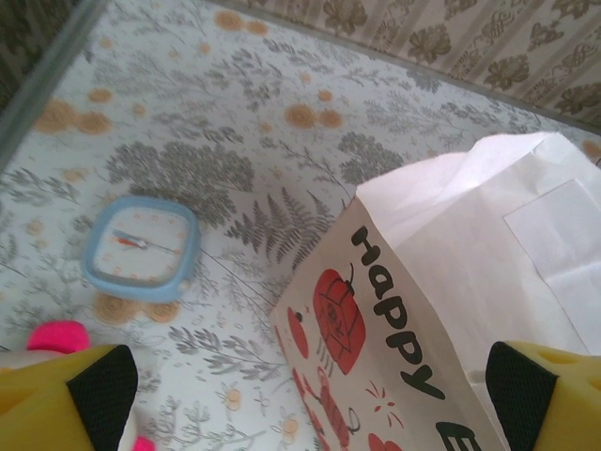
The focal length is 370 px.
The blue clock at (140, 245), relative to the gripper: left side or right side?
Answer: From what I can see, left.
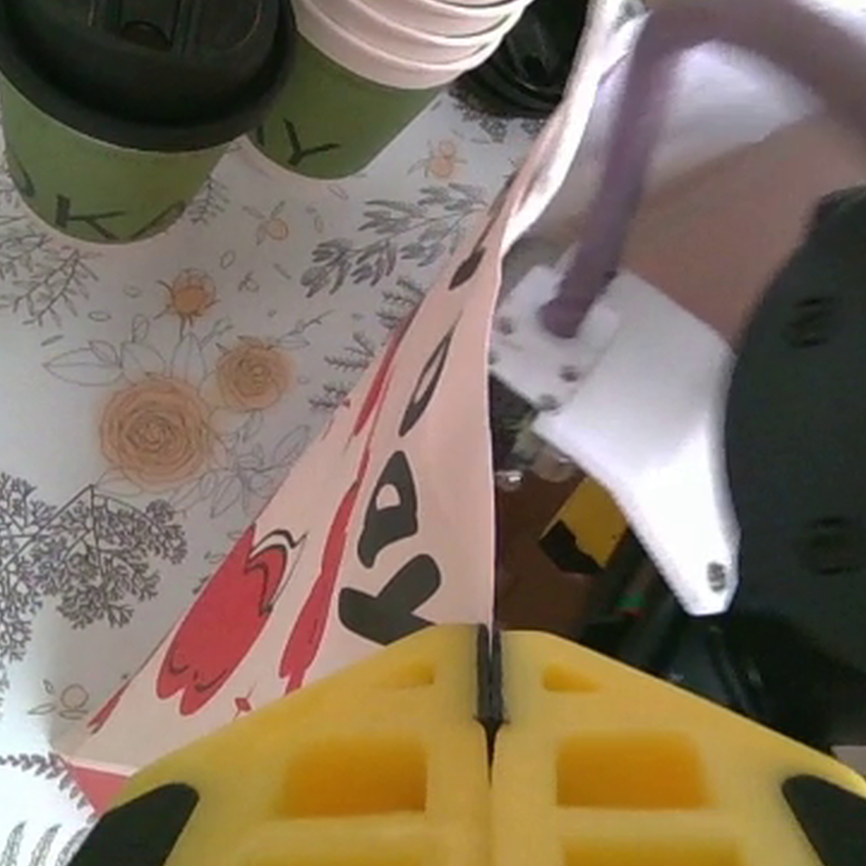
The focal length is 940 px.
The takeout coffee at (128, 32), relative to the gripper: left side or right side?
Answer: From what I can see, left.
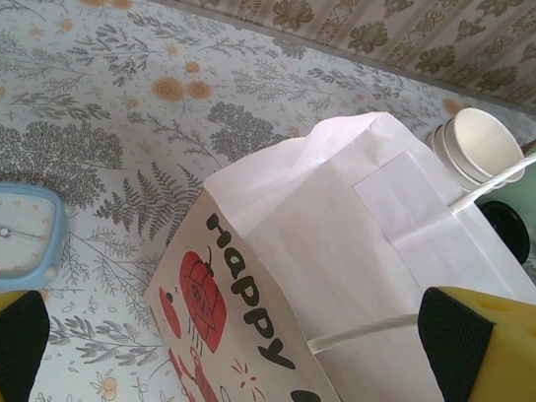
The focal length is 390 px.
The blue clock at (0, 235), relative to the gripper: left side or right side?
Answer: From what I can see, left.
